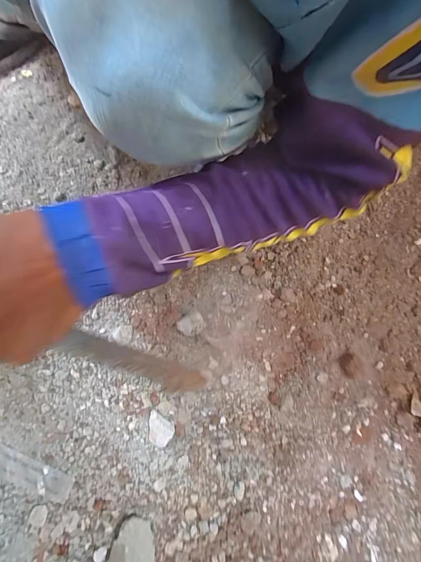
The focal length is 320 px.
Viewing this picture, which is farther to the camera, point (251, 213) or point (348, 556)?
point (348, 556)

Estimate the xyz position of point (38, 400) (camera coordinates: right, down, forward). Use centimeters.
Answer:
(-26.5, 18.4, 51.0)

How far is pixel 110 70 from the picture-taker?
15.3 cm

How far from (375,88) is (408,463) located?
0.619 metres

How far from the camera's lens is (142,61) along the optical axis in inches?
5.84

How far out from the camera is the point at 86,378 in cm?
50.0

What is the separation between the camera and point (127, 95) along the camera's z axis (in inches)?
6.25

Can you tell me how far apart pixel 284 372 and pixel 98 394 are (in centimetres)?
29.1

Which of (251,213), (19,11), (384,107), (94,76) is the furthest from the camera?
(19,11)

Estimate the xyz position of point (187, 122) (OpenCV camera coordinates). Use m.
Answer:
(-0.012, -0.086, 0.172)

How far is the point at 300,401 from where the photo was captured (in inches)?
19.68

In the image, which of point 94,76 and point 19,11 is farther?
point 19,11

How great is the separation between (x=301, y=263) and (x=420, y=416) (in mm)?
371

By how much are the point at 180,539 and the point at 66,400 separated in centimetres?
26.4

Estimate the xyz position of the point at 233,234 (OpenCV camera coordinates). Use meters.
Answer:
(0.018, -0.035, 0.241)

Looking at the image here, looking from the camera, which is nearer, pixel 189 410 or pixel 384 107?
pixel 384 107

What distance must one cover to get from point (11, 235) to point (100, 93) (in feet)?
0.308

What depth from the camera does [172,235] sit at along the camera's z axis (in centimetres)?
22.3

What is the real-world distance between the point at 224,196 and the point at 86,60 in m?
0.114

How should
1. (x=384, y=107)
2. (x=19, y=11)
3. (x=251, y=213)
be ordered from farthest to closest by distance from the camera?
1. (x=19, y=11)
2. (x=251, y=213)
3. (x=384, y=107)

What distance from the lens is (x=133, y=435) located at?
505 mm

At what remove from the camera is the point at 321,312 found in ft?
1.696

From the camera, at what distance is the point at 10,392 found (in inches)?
20.23
